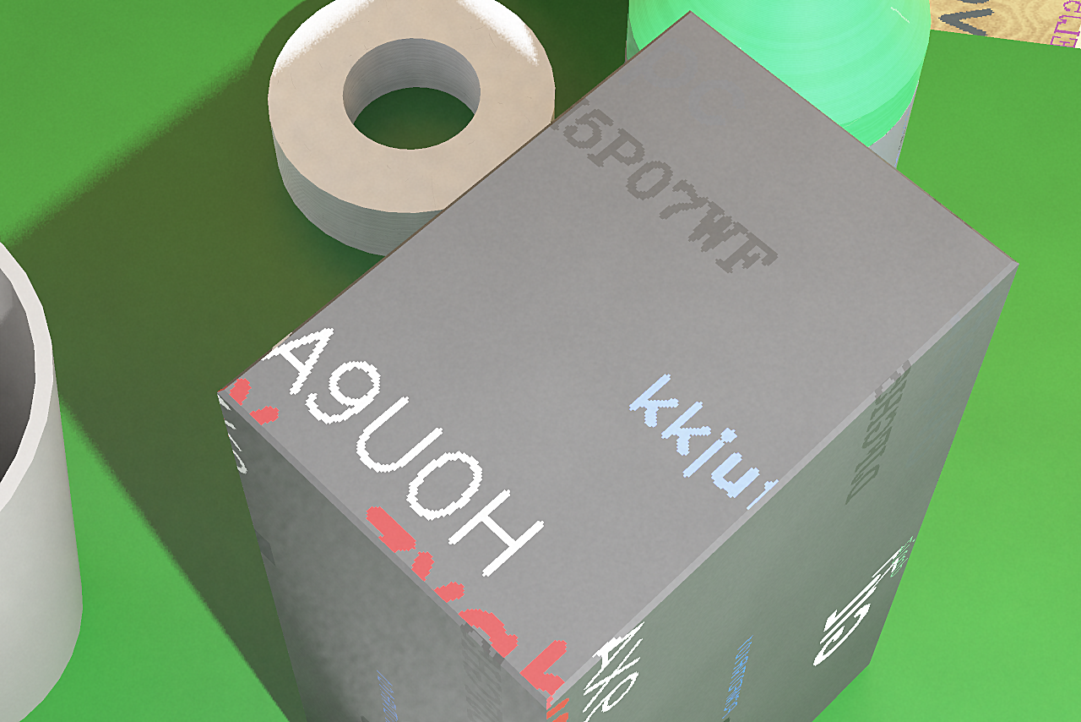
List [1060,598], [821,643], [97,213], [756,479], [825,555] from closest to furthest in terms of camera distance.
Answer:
[756,479], [825,555], [821,643], [1060,598], [97,213]

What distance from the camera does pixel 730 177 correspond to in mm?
308

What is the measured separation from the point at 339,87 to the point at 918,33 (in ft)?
0.48

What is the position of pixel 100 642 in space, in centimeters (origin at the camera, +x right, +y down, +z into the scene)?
(-9.2, 5.9, 44.1)

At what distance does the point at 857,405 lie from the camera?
0.951ft

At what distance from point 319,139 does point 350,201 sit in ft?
0.06

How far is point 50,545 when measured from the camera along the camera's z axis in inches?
15.20

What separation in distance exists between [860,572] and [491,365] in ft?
0.34

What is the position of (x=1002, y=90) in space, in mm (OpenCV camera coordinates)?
(113, -66, 512)

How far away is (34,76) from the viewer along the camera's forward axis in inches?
20.21

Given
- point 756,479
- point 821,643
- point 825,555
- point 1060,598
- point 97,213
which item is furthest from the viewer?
point 97,213

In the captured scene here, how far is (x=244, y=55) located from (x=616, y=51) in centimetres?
9.1

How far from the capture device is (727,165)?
30.9cm

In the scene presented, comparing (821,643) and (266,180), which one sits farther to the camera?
(266,180)

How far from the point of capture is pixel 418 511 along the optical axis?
0.924 ft

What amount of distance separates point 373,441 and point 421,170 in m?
0.20

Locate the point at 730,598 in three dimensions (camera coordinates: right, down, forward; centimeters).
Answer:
(2.8, 3.4, 30.5)

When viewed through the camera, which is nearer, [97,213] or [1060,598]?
[1060,598]

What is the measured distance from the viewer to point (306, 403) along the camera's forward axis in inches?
11.41

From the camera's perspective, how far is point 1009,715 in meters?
0.43

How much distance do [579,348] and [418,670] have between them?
5.4cm

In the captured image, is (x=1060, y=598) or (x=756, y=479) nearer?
(x=756, y=479)

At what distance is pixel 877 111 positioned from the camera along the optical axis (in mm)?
401
